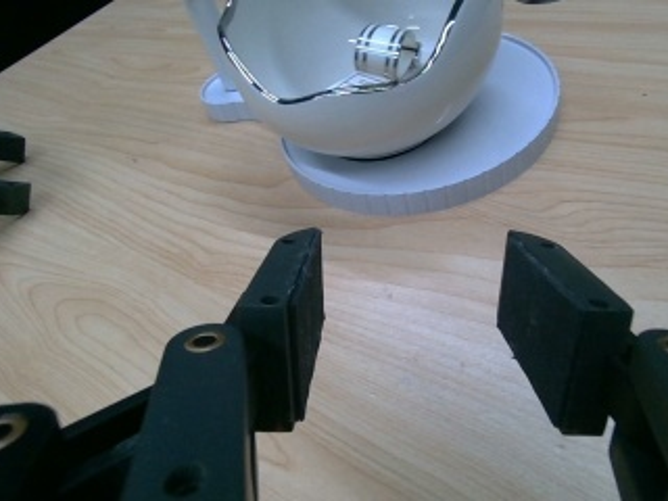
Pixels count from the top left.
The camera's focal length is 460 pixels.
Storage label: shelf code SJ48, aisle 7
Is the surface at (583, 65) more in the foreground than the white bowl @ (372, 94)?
no
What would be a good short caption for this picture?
Black gripper facing a silver-rimmed white bowl
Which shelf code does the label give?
The label gives shelf code SJ48.
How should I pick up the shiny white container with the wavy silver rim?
Hold it gently but securely and keep it level, since it looks breakable and has something inside.
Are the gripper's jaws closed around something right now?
No, the jaws are open with nothing between them.
